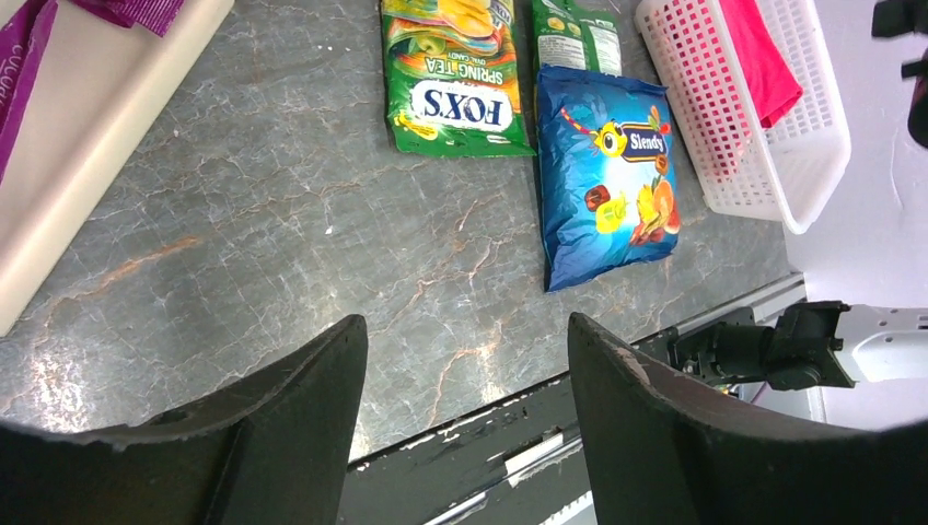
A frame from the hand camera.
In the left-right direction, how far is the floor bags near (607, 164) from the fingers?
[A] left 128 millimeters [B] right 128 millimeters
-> [B] right 128 millimeters
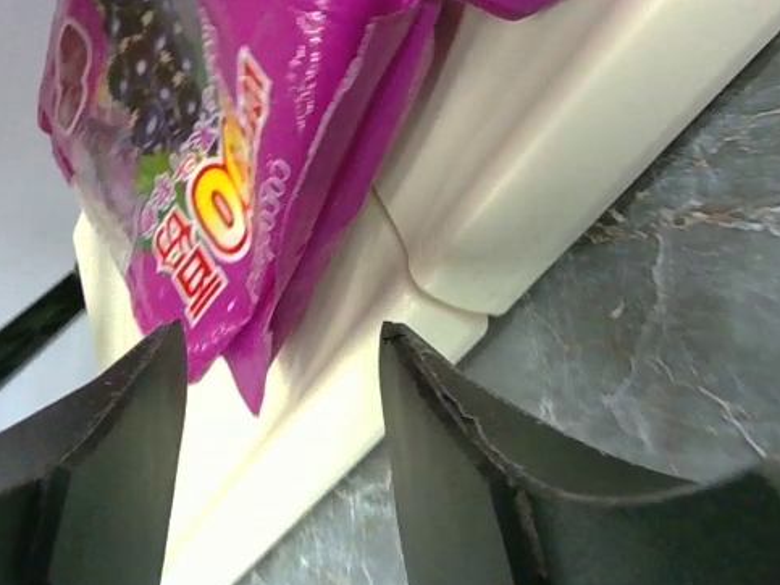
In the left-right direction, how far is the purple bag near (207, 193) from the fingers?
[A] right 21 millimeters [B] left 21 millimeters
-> [B] left 21 millimeters
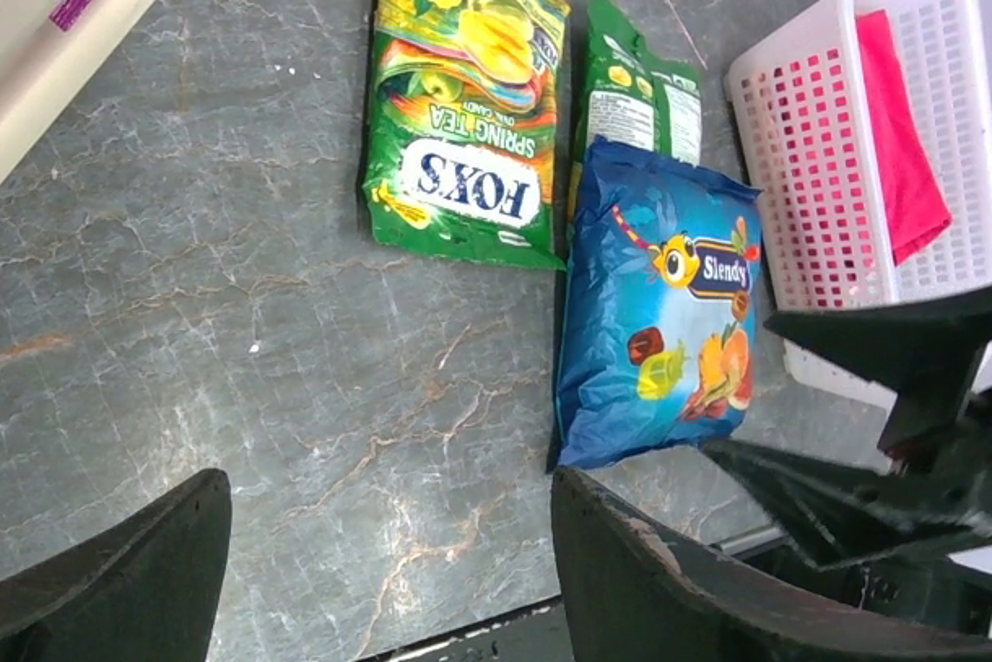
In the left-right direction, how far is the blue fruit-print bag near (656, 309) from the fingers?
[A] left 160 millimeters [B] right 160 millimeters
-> [B] right 160 millimeters
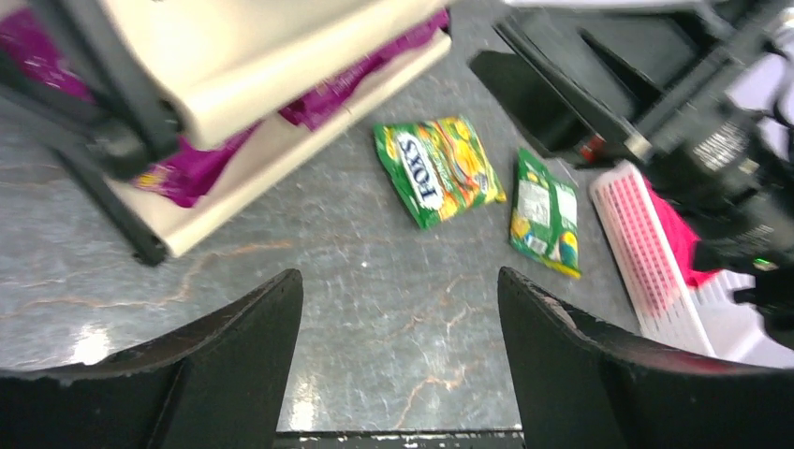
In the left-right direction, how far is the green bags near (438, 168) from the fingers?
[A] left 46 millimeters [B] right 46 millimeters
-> [B] right 46 millimeters
